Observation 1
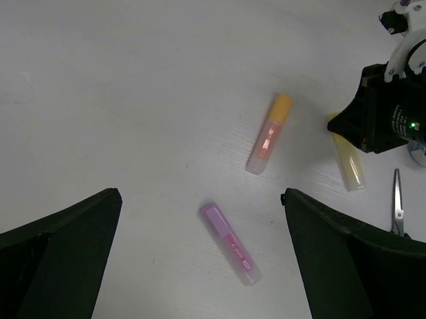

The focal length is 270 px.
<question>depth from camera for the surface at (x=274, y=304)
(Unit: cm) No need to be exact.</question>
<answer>35 centimetres</answer>
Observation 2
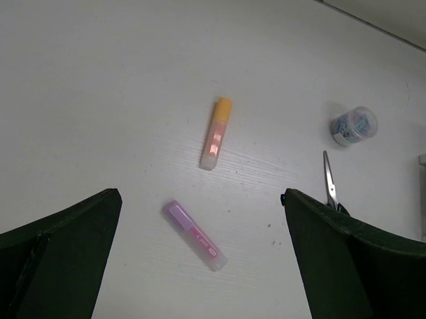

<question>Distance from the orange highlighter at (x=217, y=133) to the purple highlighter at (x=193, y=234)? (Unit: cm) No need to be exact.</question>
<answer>16 centimetres</answer>
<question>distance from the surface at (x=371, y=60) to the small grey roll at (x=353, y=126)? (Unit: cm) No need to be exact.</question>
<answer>23 centimetres</answer>
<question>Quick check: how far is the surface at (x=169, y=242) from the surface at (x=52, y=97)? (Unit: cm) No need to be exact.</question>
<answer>26 centimetres</answer>
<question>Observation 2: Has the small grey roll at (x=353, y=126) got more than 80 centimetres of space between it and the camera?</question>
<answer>No</answer>
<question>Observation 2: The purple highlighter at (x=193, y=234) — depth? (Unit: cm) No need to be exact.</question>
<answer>38 centimetres</answer>
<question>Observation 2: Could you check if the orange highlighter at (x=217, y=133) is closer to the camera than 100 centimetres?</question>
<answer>Yes</answer>
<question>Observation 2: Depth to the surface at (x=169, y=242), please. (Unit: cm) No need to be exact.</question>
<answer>38 centimetres</answer>
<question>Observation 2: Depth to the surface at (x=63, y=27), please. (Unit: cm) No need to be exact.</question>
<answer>40 centimetres</answer>
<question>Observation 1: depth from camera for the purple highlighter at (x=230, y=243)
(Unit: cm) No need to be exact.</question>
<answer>35 centimetres</answer>
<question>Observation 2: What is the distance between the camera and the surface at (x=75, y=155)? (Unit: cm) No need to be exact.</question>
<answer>37 centimetres</answer>
